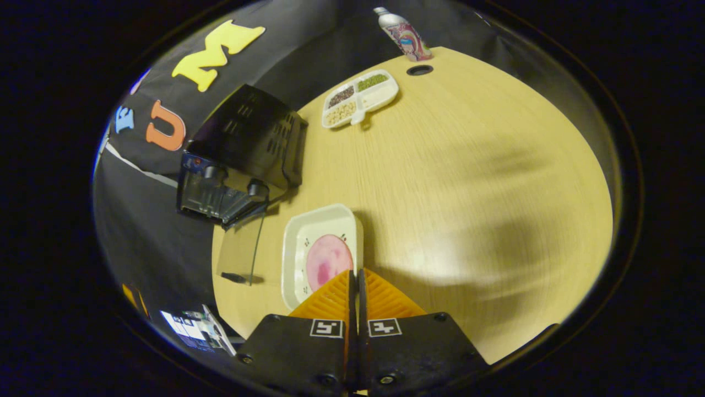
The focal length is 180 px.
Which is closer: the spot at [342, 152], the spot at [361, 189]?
It looks like the spot at [361, 189] is nearer.
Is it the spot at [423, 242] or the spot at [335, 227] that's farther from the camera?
The spot at [335, 227], I'd say.
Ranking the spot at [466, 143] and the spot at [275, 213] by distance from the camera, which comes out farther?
The spot at [275, 213] is further away.
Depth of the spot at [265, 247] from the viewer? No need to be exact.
308 mm, roughly.
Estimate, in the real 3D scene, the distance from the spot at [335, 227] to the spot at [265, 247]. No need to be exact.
Estimated: 202 mm.
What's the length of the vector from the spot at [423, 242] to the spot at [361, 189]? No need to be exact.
Approximately 104 mm.
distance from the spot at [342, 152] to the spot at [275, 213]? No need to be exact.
About 184 mm apart.
